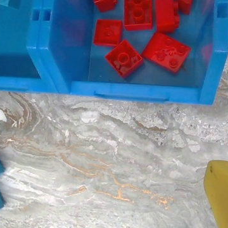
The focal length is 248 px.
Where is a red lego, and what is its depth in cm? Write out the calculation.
Pixel: (138, 0)
Edge pixels: (124, 1), (152, 1)
Size in the image = 152 - 124 = 28 px
Actual size ~ 3.2 cm
Distance = focal length * actual size / size in the image = 248 * 3.2 / 28 = 28.3 cm
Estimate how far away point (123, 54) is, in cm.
28.6
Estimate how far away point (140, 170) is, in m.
0.287
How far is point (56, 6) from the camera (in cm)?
22.4
